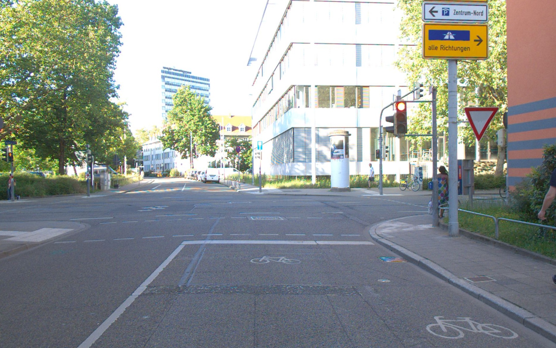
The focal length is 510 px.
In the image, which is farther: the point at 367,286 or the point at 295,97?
the point at 295,97

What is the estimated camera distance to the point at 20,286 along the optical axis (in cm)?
740

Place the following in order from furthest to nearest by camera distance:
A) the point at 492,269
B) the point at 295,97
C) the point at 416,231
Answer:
the point at 295,97, the point at 416,231, the point at 492,269

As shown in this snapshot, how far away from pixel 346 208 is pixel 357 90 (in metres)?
29.3

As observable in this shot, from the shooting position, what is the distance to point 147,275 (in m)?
7.69

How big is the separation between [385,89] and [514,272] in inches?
1657

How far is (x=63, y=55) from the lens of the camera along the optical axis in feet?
113

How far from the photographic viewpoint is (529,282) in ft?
22.7

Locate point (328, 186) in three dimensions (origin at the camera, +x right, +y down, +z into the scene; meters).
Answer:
(3.95, 0.94, 40.03)

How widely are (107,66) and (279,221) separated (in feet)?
82.9

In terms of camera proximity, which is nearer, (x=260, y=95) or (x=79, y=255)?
(x=79, y=255)

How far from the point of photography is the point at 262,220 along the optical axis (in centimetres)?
1574

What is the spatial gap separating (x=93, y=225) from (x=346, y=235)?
27.6 ft

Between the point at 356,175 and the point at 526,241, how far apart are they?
32.9 meters

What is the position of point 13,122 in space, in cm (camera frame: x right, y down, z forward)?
(-1674, -308, 3215)

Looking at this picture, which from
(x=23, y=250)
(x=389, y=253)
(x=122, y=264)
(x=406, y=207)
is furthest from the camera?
(x=406, y=207)

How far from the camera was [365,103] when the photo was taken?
48021 millimetres

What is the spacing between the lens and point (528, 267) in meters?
7.80

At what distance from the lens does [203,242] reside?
1110cm

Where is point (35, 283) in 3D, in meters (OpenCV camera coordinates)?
(-3.67, 1.58, 7.68)

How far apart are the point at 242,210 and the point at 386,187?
22631 millimetres

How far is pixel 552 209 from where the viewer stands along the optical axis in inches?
238

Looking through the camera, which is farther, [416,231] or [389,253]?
[416,231]
